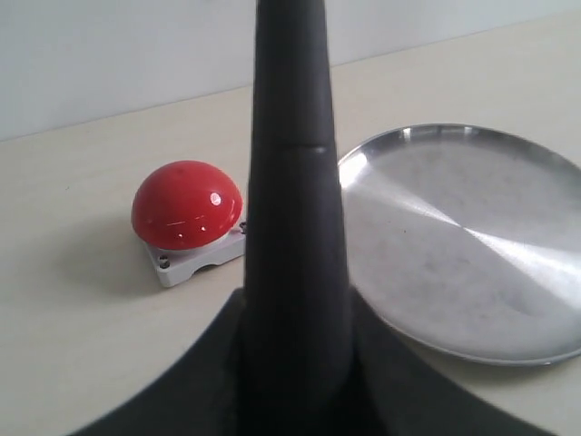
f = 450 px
What depth would a depth sensor at the camera report for the red button at column 186, row 204? Answer in centimeters. Format: JSON
=> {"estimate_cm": 35}
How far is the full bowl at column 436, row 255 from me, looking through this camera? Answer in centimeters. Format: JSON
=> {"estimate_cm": null}
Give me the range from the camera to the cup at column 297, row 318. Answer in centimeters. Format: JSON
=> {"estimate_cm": null}
distance from camera to the point at column 174, row 231? Answer in centimeters. Format: JSON
=> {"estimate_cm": 35}
How far does the camera sit from the plate at column 471, row 236? Answer in centimeters. Format: JSON
=> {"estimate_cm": 40}
